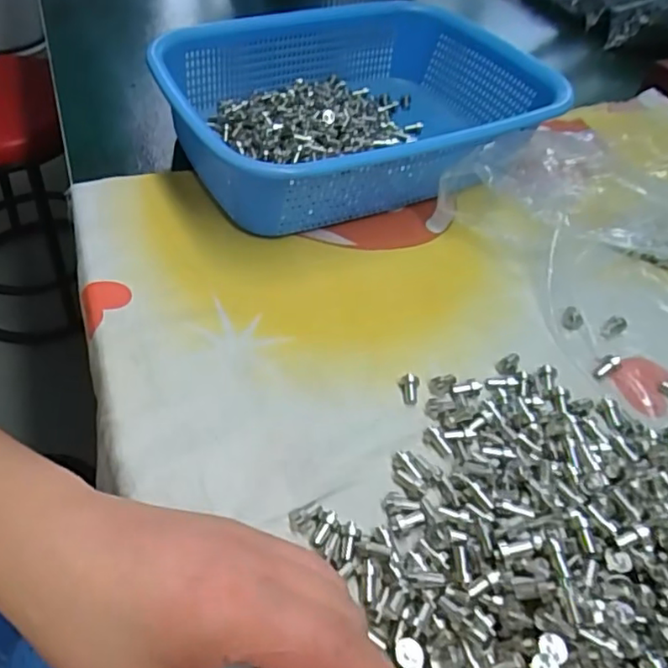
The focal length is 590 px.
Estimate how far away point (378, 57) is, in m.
0.422
